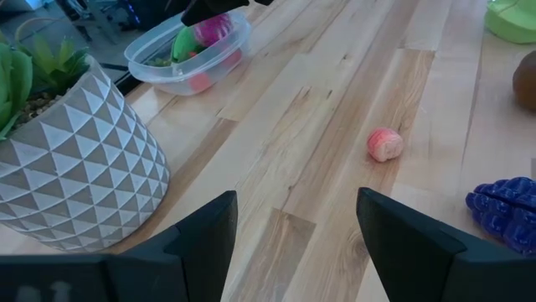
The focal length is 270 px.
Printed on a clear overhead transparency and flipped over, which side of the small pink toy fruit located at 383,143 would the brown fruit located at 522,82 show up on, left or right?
left
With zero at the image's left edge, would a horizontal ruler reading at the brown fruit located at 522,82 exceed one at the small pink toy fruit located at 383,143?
yes
